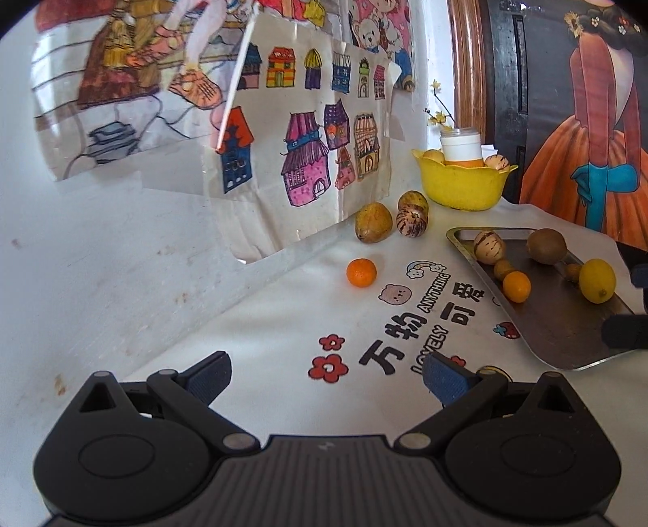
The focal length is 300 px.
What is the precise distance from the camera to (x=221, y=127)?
22.4 cm

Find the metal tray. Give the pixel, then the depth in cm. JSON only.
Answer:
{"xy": [539, 324], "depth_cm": 25.7}

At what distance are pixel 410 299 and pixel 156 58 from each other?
0.34 m

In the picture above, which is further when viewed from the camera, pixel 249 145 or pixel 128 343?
pixel 249 145

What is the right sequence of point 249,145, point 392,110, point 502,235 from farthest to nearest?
point 392,110, point 502,235, point 249,145

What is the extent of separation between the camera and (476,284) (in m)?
0.33

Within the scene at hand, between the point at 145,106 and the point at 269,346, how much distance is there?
0.757 feet

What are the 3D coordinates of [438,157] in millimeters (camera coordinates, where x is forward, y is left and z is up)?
(537, -223, 249)

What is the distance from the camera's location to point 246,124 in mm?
254

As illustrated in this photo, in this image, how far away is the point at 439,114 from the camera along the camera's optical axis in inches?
21.09

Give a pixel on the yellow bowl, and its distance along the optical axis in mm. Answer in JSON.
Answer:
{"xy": [462, 187], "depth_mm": 490}

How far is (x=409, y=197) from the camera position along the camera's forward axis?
47.3cm

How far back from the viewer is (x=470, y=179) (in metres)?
0.47

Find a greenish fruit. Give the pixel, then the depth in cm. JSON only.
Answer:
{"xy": [412, 201], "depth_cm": 46.8}

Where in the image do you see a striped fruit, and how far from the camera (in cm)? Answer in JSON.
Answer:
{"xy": [411, 222], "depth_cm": 41.8}

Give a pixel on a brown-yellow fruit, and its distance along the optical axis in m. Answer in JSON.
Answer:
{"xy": [374, 222], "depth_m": 0.406}

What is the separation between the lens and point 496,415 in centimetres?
7.7

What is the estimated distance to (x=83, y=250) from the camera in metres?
0.17

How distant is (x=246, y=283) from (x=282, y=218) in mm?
82

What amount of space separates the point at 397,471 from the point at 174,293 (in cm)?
25.6

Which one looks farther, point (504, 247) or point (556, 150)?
point (556, 150)

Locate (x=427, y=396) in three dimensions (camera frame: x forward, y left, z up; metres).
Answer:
(0.205, -0.075, -0.085)
